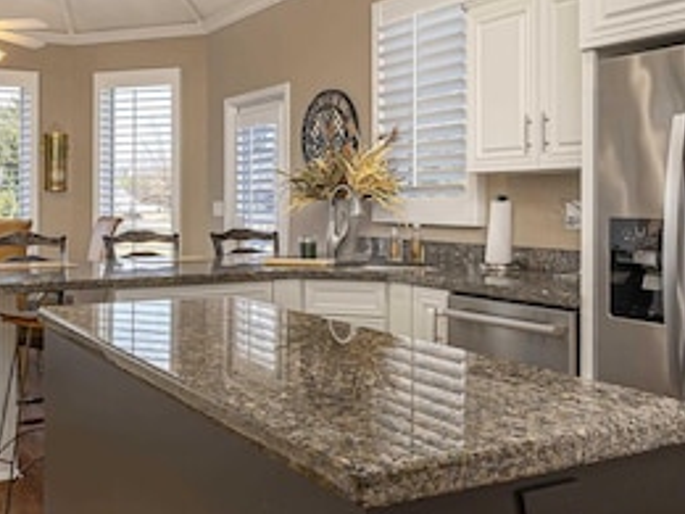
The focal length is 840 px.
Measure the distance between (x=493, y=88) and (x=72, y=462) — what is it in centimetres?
260

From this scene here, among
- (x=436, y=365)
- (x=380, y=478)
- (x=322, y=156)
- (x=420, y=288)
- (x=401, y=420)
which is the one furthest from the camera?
(x=322, y=156)

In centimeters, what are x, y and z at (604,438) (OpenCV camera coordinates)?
(33, 24, 115)

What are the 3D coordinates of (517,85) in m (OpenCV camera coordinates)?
(0.73, -0.74, 3.78)

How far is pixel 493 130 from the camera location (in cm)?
393

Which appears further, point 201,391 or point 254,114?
point 254,114

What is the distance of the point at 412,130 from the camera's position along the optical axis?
480cm

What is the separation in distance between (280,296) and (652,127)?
6.44 ft

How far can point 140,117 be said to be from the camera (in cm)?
703

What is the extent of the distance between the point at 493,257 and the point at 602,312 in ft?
4.17

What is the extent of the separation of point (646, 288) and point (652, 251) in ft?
0.38

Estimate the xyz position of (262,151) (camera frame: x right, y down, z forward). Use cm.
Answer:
(-62, -78, 626)

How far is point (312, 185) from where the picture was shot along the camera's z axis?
4.77 m

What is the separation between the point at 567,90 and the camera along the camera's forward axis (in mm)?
3582

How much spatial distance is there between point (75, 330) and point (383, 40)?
3542 millimetres

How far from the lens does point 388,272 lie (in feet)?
13.5

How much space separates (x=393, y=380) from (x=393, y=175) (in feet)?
11.3

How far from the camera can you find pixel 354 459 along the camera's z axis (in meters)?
0.99

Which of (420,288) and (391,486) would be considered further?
(420,288)

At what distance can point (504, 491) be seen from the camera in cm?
109

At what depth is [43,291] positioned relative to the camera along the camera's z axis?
3.27 meters

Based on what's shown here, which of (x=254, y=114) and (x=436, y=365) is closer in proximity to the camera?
(x=436, y=365)

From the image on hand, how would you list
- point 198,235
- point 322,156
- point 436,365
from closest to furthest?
point 436,365, point 322,156, point 198,235
